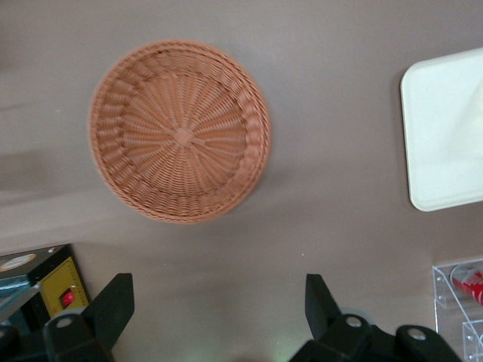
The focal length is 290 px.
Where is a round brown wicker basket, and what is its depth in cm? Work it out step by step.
Position in the image: (179, 124)
Opposite edges: (179, 41), (179, 222)
Size in the image = 222 - 41 = 181 px
Actual size ≈ 28.8 cm
Depth = focal length × actual size / size in the image = 290 × 28.8 / 181 = 46.1 cm
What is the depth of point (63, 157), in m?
0.54
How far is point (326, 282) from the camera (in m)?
0.59
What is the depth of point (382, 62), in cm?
49.5
